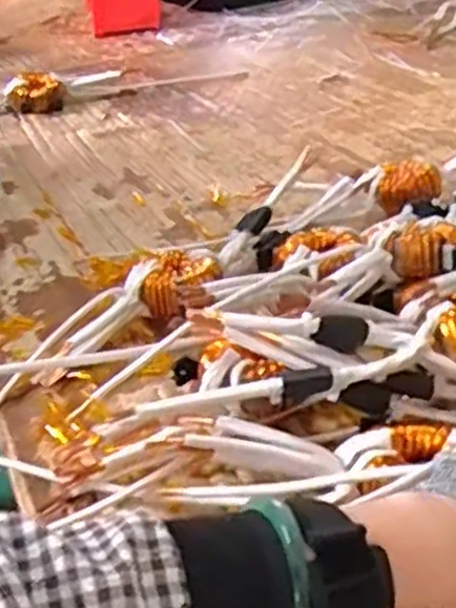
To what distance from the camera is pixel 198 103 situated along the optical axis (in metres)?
1.177

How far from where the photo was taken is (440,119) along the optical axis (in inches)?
41.84

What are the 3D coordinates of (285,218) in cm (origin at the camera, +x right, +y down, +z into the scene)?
(5.9, -8.9, 81.3)

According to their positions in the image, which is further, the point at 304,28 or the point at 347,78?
the point at 304,28

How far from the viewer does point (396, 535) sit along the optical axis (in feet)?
1.048

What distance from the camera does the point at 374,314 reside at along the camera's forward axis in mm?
568

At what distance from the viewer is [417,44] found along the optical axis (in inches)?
52.82

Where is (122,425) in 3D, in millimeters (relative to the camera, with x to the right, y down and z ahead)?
(-67, 77, 495)

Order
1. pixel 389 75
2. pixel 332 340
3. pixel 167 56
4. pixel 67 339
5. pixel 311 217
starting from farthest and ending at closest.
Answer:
pixel 167 56
pixel 389 75
pixel 311 217
pixel 67 339
pixel 332 340

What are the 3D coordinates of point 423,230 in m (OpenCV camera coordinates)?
(0.161, -0.061, 0.653)

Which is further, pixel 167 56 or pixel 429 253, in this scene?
pixel 167 56

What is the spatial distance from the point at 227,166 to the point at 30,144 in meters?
0.302

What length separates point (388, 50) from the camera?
4.393ft

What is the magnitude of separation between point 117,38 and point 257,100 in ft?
1.586

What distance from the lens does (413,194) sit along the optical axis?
0.807 meters

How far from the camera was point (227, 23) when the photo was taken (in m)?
1.604

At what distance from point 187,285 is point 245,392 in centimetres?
17.4

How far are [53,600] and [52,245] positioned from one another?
1.982 feet

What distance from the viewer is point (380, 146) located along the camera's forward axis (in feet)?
3.270

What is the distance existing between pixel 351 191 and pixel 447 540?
51.8 cm

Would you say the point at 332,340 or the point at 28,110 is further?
the point at 28,110

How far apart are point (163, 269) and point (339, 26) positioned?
990 mm

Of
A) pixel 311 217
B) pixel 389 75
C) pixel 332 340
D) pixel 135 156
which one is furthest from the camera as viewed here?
pixel 389 75
